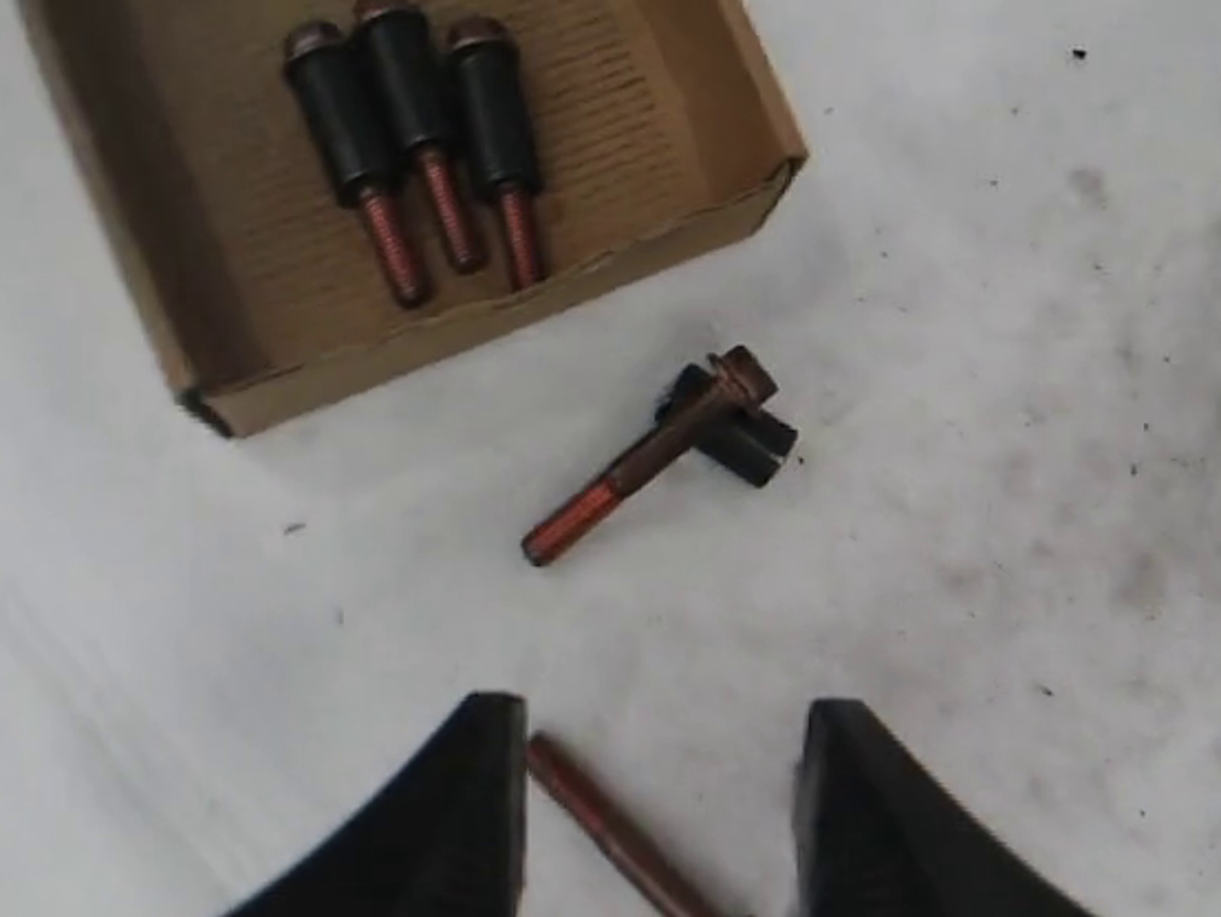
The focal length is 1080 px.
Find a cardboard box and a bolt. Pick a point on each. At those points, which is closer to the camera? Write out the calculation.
Cardboard box: at (671, 142), depth ≈ 29.7 cm
Bolt: at (739, 386), depth ≈ 26.1 cm
Compare the depths: 26.1 < 29.7
Answer: bolt
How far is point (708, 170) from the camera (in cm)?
29.5
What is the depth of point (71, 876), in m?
0.25
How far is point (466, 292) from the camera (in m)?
0.28
